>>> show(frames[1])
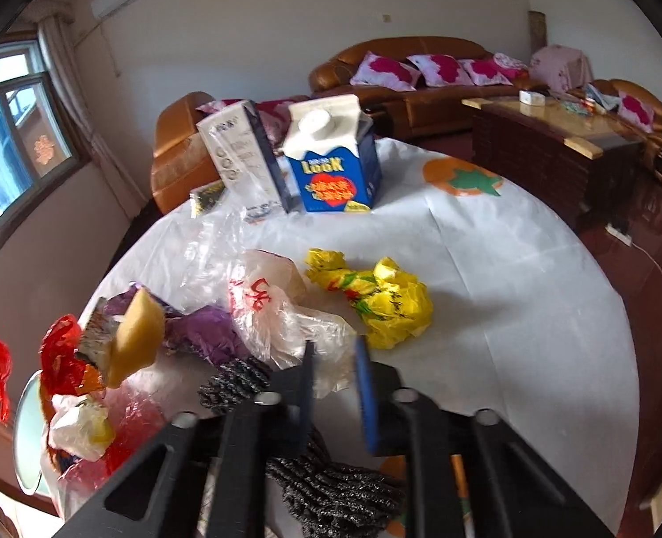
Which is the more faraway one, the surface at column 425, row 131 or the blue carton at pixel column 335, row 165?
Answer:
the surface at column 425, row 131
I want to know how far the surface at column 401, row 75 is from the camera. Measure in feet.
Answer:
around 5 feet
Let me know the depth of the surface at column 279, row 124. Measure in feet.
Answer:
around 4 feet
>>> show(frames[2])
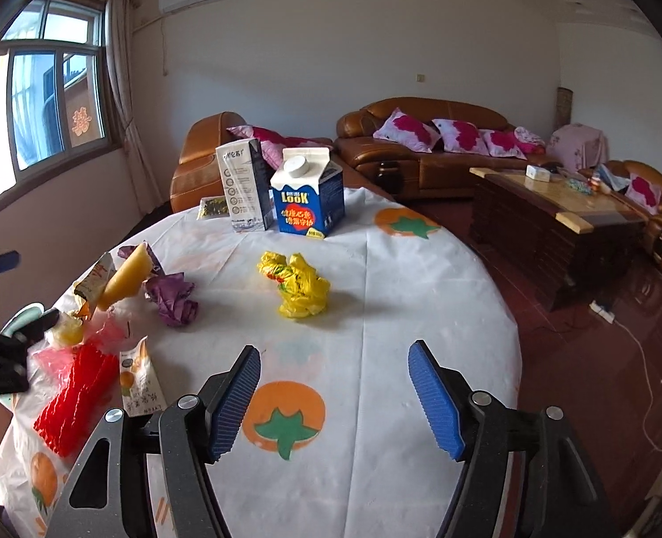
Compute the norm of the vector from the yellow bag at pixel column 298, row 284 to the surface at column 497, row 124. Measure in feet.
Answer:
around 11 feet
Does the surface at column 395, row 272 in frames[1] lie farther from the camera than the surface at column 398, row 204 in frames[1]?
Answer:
no
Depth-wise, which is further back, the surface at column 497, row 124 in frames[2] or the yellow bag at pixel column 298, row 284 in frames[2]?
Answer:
the surface at column 497, row 124 in frames[2]
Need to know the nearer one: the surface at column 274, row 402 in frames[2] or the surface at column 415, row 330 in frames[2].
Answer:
the surface at column 274, row 402 in frames[2]
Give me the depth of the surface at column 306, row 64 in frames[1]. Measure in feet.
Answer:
around 7 feet
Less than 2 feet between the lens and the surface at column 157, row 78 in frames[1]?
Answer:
no
